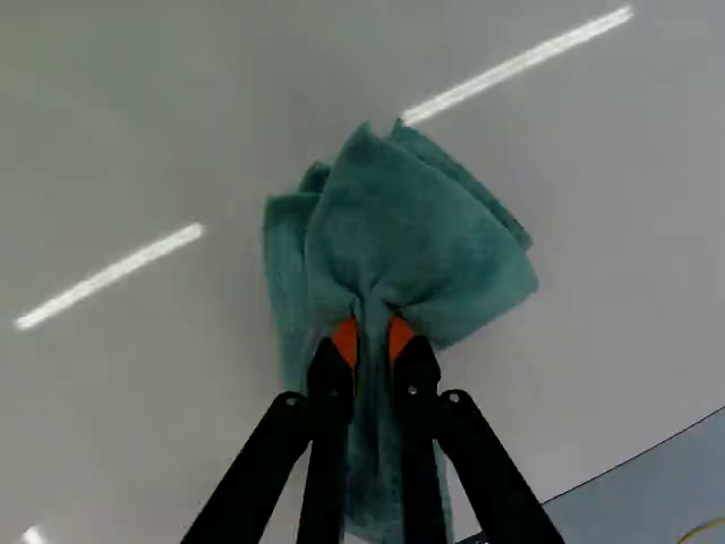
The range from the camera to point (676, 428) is 21.6 cm.
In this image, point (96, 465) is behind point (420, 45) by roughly 3.0 cm.
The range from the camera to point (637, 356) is 21.1 cm.
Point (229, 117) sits 20.3 cm from the camera.
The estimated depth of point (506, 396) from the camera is 21.6 cm.
